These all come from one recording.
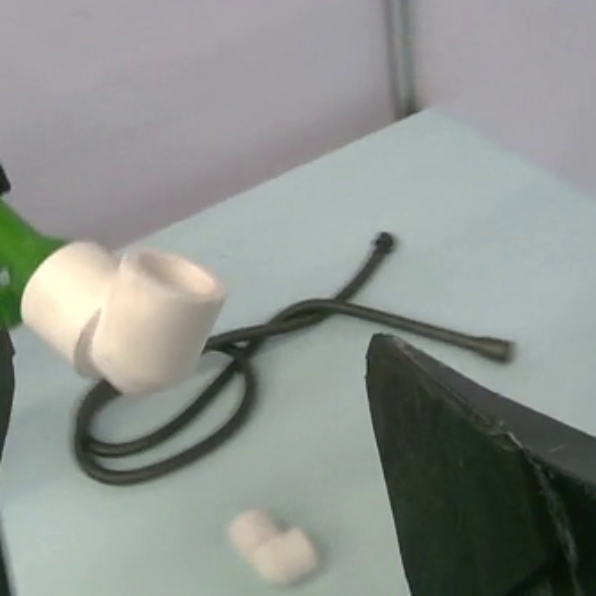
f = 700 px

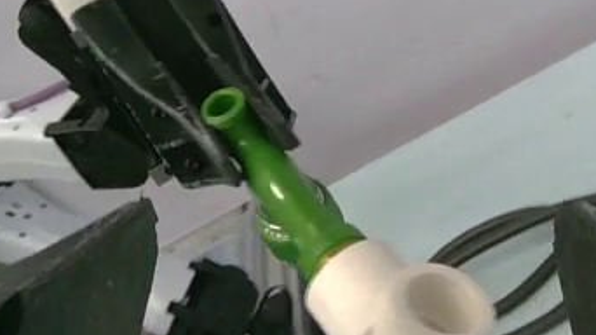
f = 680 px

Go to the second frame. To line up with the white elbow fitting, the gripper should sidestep right.
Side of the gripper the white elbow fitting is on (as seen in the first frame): left
